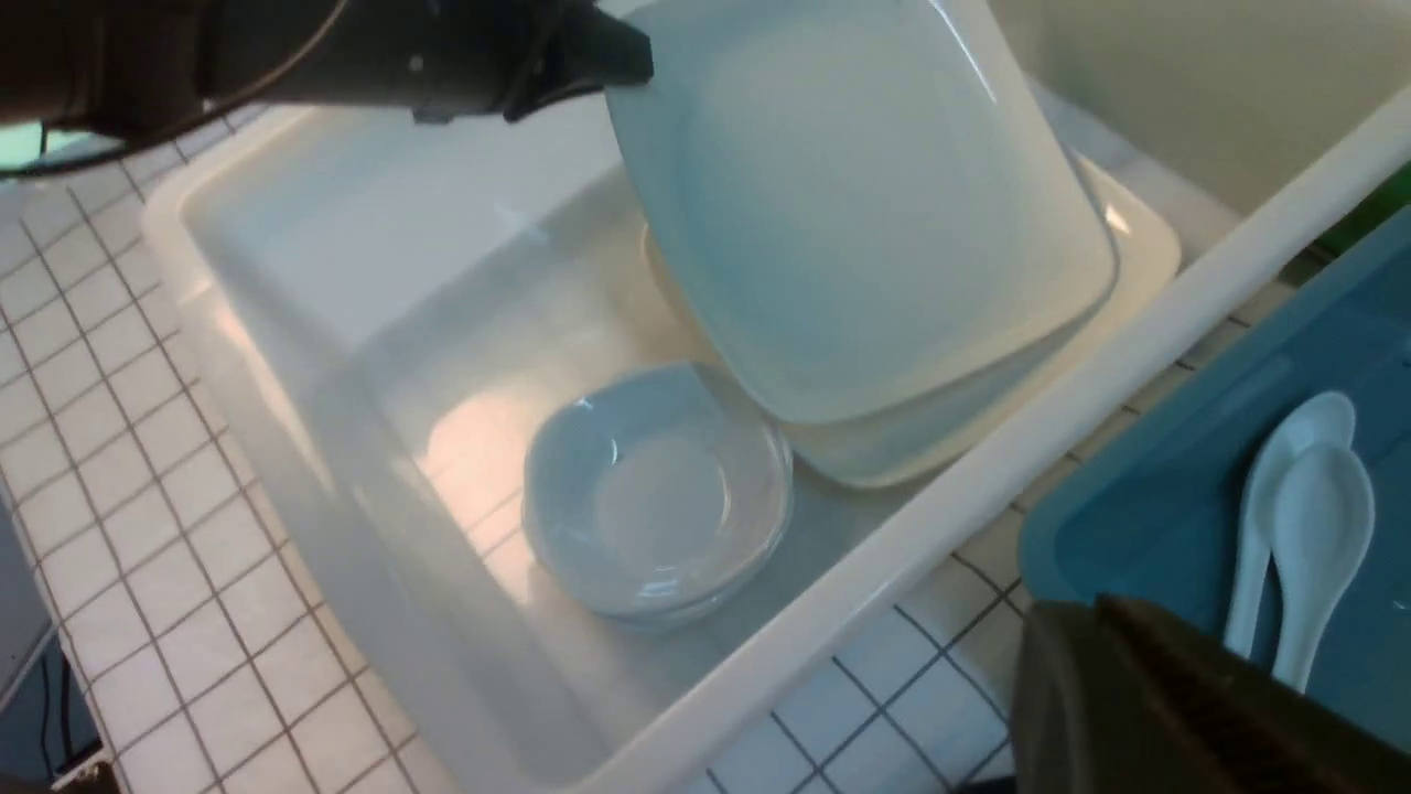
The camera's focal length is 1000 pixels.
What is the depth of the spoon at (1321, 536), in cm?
44.6
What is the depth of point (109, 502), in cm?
60.6
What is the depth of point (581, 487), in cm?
50.7
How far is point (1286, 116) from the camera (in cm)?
48.7
